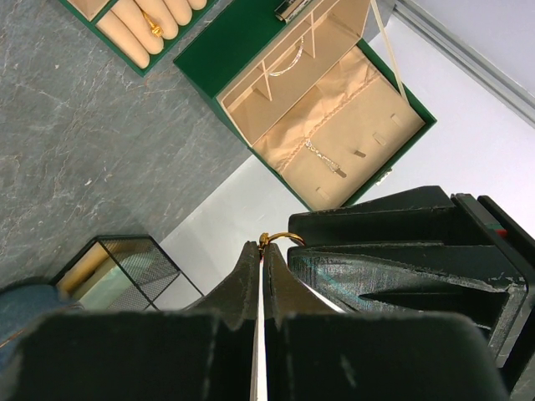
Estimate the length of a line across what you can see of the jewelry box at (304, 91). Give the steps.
True span ≈ 22.5 cm
Endpoints: (248, 147), (361, 36)
Apparent span = sqrt((361 - 248)^2 + (147 - 36)^2) = 158 px
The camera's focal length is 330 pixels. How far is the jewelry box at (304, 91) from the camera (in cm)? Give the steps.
Distance from the camera = focal length * true span / apparent span = 330 * 22.5 / 158 = 47.0 cm
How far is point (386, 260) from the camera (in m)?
0.12
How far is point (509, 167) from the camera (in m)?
0.68
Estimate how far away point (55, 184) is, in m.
0.32
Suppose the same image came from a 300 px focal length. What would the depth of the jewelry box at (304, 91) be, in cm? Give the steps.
Distance from the camera = focal length * true span / apparent span = 300 * 22.5 / 158 = 42.7 cm
